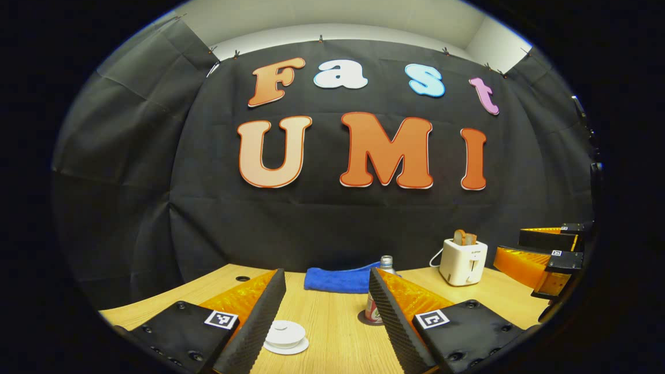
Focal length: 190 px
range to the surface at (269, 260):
686 millimeters
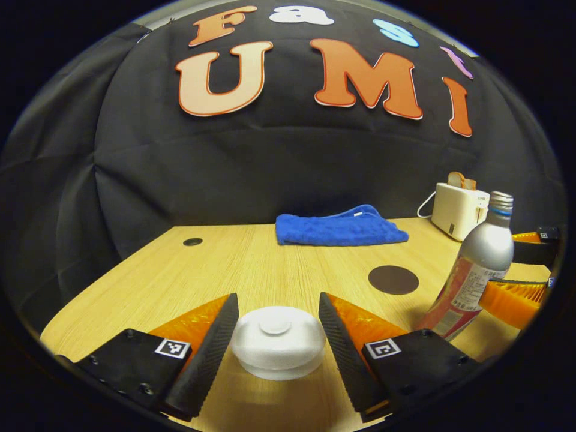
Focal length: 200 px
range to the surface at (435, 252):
359 millimeters
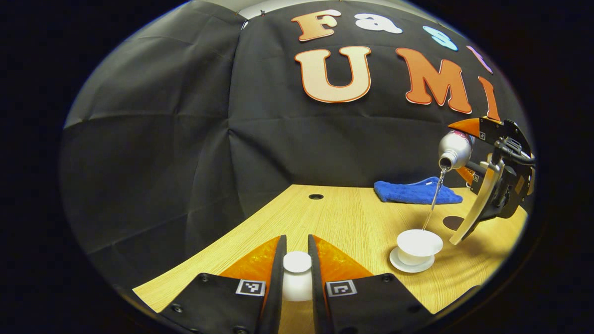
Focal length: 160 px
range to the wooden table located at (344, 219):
399 millimeters
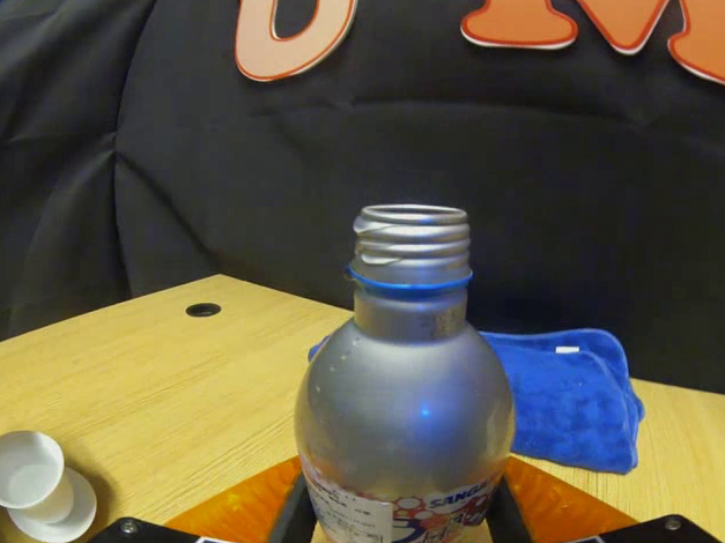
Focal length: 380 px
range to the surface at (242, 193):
569 millimeters
